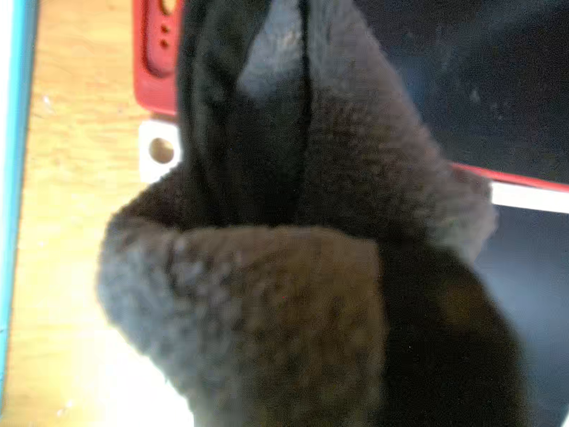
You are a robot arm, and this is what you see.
camera range to pixel (x=75, y=212): 9 cm
distance pixel (x=529, y=242) to pixel (x=36, y=284): 21 cm
closer one (pixel (x=44, y=414), pixel (x=465, y=92)): Pixel (x=465, y=92)
straight-line distance pixel (x=44, y=414) to pixel (x=75, y=212): 9 cm
measured distance pixel (x=465, y=92) to pixel (x=104, y=321): 16 cm
